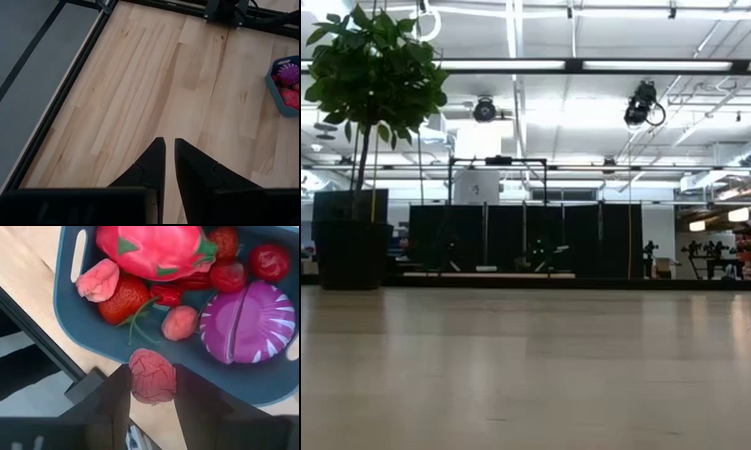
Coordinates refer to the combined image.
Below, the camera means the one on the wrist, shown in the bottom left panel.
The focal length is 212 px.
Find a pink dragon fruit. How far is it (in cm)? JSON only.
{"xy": [151, 242], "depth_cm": 11.8}
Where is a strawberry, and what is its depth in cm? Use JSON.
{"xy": [121, 298], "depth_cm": 14.8}
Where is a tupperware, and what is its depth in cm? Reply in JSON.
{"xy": [90, 322], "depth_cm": 15.3}
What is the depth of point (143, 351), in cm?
10.9
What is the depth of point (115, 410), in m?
0.061
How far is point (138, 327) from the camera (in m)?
0.164
